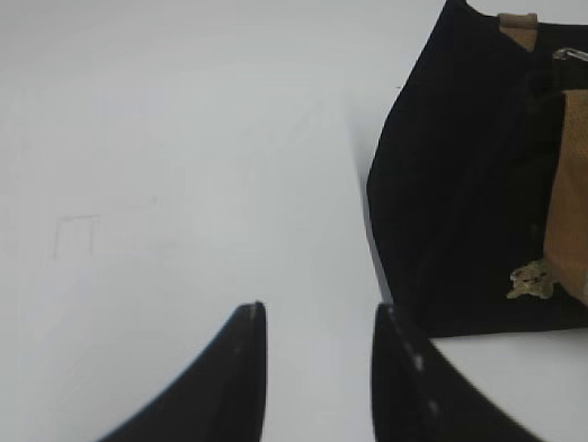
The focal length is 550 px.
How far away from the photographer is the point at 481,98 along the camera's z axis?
191mm

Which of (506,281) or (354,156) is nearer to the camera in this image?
(506,281)

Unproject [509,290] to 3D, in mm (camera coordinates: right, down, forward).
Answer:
(82, 26, 212)

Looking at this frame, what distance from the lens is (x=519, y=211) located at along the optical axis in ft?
0.62

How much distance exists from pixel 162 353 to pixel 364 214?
0.380 feet

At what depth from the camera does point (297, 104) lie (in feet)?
1.09

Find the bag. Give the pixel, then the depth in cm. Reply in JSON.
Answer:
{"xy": [479, 189], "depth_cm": 18.5}

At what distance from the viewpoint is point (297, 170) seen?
29.5cm

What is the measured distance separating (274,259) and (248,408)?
0.16 metres

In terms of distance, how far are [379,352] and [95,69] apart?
30.0cm

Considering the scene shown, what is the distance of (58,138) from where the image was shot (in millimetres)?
304

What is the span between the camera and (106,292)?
242mm

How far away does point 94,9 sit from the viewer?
0.39 metres

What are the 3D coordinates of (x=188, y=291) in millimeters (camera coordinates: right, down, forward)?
(-46, 30, 244)

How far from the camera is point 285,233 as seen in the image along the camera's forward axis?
10.49 inches

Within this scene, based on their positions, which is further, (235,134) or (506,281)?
(235,134)

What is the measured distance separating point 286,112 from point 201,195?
0.08m
